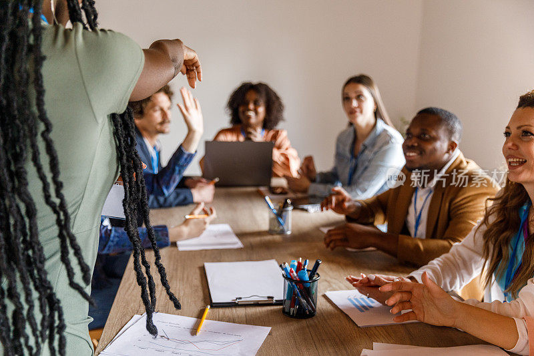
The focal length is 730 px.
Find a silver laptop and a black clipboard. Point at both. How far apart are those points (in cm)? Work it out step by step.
Silver laptop: at (239, 163), depth: about 346.3 cm
Black clipboard: at (244, 300), depth: about 198.3 cm
Offset across the image: about 40.8 cm
Depth offset = 346.3 - 198.3 = 148.0 cm
Total distance = sqrt(offset across the image^2 + depth offset^2) = sqrt(40.8^2 + 148.0^2) = 153.5 cm
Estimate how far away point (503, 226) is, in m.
2.077
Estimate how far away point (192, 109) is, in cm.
307.0
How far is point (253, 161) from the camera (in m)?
3.459
